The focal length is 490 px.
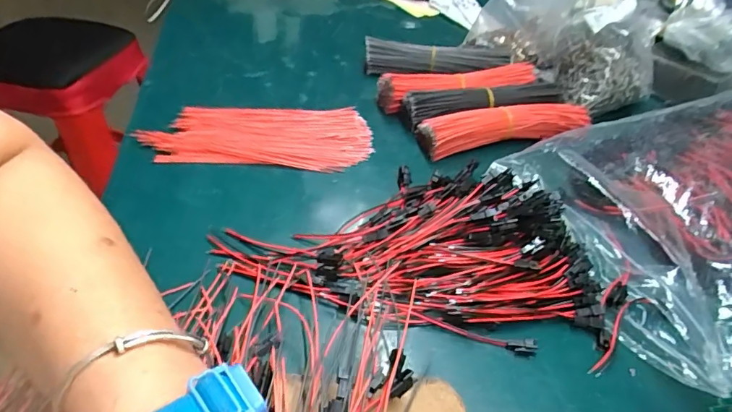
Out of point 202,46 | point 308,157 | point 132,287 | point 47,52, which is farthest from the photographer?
point 47,52

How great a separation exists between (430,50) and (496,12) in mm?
131

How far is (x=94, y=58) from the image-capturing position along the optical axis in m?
1.227

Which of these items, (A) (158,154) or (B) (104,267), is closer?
(B) (104,267)

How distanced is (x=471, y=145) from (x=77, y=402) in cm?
39.7

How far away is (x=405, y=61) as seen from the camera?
0.607 metres

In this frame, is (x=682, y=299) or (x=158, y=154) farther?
(x=158, y=154)

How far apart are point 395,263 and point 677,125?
0.330 m

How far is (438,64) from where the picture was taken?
0.609 m

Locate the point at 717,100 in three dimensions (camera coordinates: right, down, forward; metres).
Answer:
(0.359, -0.107, 0.498)

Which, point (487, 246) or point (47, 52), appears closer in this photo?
point (487, 246)

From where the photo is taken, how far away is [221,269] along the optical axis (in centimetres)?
34.9

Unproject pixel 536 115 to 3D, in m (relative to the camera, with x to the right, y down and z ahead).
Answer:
(0.179, -0.095, 0.513)

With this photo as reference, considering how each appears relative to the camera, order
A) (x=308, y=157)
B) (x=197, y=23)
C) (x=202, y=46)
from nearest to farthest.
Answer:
1. (x=308, y=157)
2. (x=202, y=46)
3. (x=197, y=23)

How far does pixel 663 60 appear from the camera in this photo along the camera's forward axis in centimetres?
59.1

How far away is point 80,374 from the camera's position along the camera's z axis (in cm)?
19.4

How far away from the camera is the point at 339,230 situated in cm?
38.3

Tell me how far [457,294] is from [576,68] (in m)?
0.378

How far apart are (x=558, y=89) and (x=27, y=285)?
53.1 centimetres

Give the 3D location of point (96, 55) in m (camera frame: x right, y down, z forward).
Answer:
(-0.679, -0.380, 1.228)

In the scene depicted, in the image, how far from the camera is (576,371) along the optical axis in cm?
31.4

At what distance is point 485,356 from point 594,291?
0.099 m

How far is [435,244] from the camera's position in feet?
1.156
